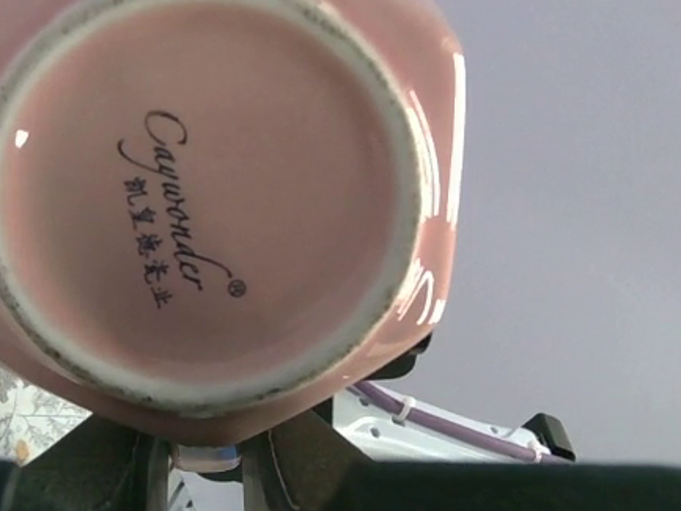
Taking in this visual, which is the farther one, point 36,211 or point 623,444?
point 623,444

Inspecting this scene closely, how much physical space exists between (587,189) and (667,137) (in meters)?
0.089

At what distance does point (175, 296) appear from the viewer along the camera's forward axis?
0.076 meters

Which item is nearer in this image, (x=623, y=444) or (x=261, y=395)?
(x=261, y=395)

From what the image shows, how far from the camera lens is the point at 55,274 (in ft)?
0.231

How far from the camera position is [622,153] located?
0.764m

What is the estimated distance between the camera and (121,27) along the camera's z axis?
63 millimetres

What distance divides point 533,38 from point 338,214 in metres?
0.731

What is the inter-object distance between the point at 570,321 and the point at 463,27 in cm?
34.1

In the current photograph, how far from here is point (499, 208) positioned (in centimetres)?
78.0

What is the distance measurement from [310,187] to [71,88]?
0.089 feet

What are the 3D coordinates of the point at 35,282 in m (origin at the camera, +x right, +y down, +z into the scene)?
(-0.033, 0.003, 0.069)

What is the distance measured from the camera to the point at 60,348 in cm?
7.1

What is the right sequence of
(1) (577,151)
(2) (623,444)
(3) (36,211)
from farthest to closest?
(2) (623,444) → (1) (577,151) → (3) (36,211)

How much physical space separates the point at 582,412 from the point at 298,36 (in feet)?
2.699

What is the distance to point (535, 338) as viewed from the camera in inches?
31.71

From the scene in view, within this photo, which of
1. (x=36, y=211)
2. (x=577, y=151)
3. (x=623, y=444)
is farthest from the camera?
(x=623, y=444)

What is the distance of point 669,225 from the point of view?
0.775 metres

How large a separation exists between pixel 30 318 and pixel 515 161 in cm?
74.2

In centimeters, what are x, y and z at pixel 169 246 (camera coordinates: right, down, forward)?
(-1.9, -0.1, 7.4)

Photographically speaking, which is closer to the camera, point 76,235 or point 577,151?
point 76,235

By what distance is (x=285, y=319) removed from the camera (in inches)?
3.17

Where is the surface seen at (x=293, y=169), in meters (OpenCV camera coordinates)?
(-0.005, -0.009, 0.074)
